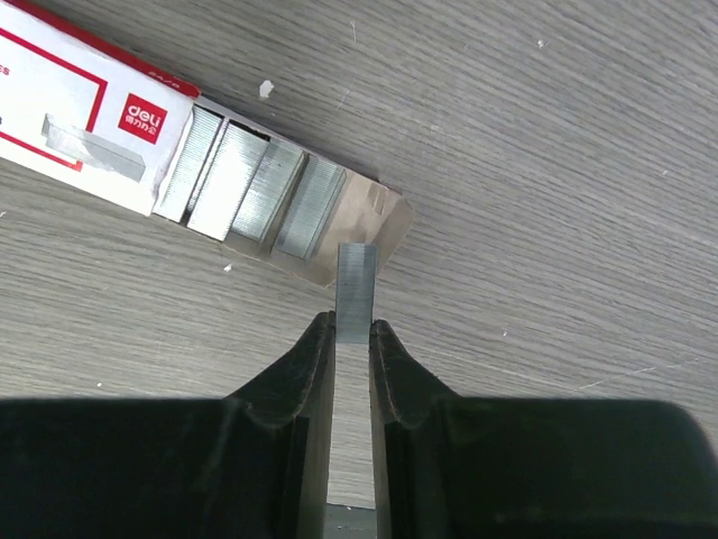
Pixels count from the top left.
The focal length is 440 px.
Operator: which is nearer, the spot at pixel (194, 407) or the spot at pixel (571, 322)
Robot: the spot at pixel (194, 407)
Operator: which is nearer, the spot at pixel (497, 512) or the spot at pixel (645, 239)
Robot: the spot at pixel (497, 512)
